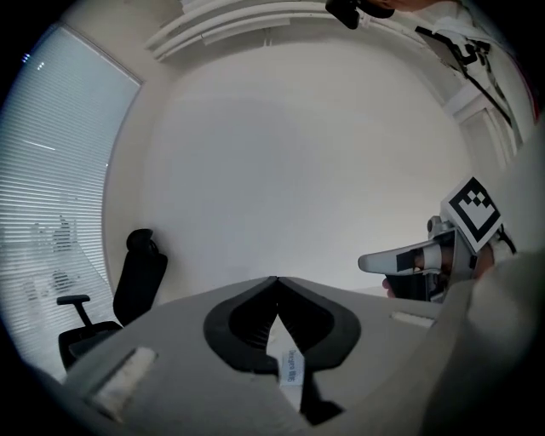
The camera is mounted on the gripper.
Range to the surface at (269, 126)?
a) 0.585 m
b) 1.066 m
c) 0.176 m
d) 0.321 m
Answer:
a) 0.585 m
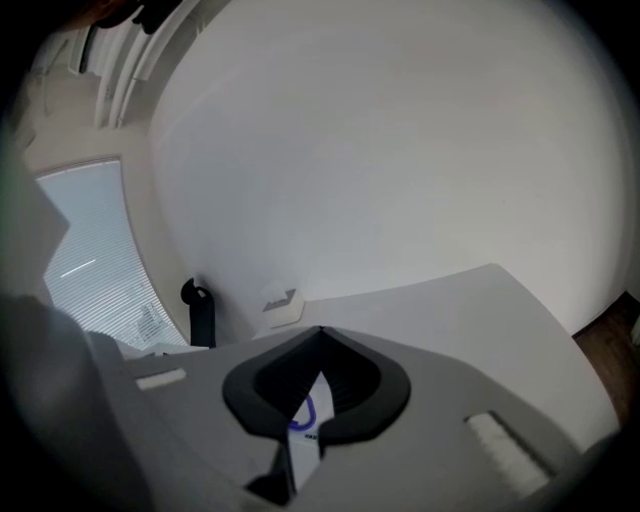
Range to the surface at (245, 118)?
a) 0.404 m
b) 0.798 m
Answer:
a) 0.404 m
